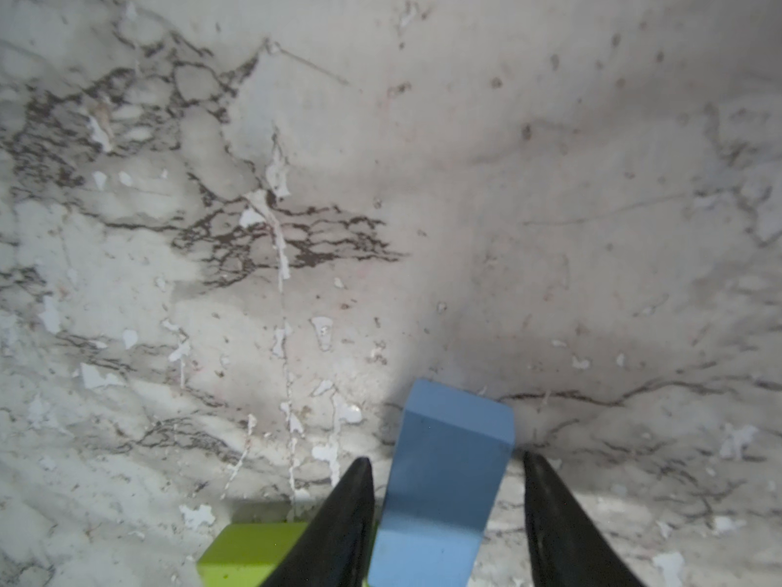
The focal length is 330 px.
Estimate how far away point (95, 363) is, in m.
0.113
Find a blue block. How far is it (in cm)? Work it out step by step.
Position in the image: (458, 429)
Endpoints: (389, 481), (492, 504)
Apparent size = sqrt((492 - 389)^2 + (504 - 481)^2) = 106 px
Real size ≈ 2.7 cm
Distance from the camera = focal length * real size / apparent size = 330 * 2.7 / 106 = 8.4 cm
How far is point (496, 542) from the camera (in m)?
0.107
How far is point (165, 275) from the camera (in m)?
0.100
